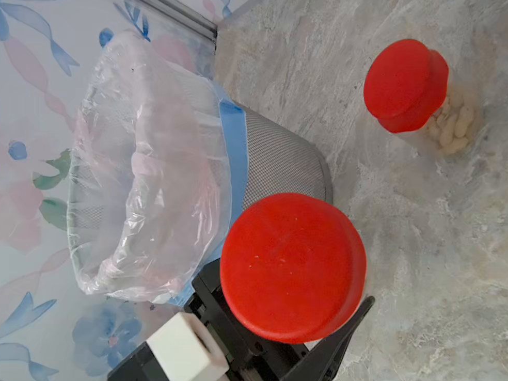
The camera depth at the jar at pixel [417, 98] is 11.5 in.
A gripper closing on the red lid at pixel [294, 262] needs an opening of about 2.6 in.
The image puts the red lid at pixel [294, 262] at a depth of 6.0 in.
